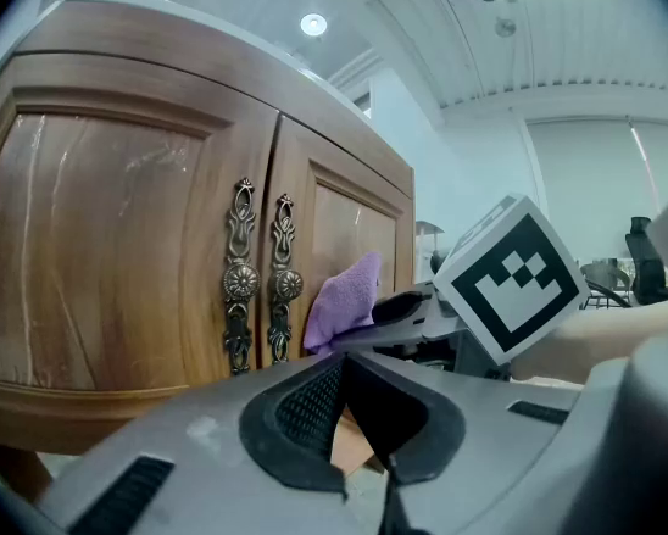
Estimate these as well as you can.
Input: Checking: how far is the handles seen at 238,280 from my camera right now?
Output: 4.1 inches.
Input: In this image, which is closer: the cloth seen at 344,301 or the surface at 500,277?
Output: The surface at 500,277.
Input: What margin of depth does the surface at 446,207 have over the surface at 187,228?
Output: 76.1 inches.
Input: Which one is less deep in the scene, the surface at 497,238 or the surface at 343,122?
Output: The surface at 497,238.
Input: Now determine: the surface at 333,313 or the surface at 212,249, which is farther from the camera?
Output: The surface at 333,313.
